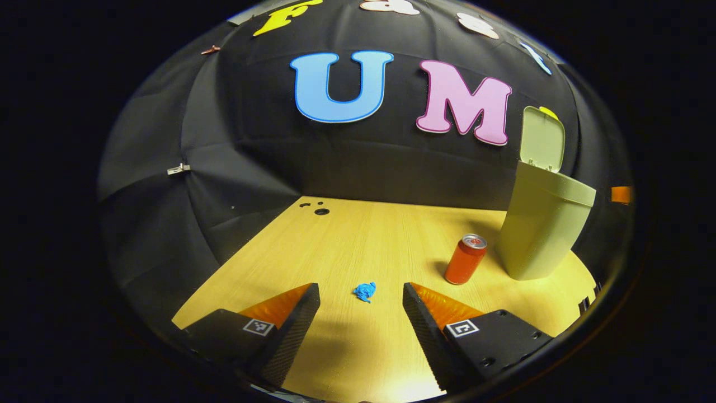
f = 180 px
the point at (395,299) vs the point at (414,284), which is further away
A) the point at (395,299)
B) the point at (414,284)
A

What's the range from the camera to the point at (279,149)?
A) 165 mm
B) 606 mm
C) 393 mm
D) 255 mm
B

does the point at (279,296) exceed 170 mm in distance from the camera
A) No
B) Yes
A

How far is the point at (404,193) from where the picture was taken?
A) 659 mm
B) 1149 mm
C) 378 mm
D) 2005 mm
A

How far off is the point at (498,141) from whoever took this picture?
A) 452 mm
B) 744 mm
A

Q: distance between the point at (404,193) and the point at (207,181)?
A) 785 mm
B) 406 mm
A

Measure the point at (498,141) to the point at (279,296), straight line.
A) 413 mm
B) 745 mm
B

Please report the distance between the lens and the point at (207,181).
A) 86 mm
B) 156 mm
C) 514 mm
D) 283 mm
C

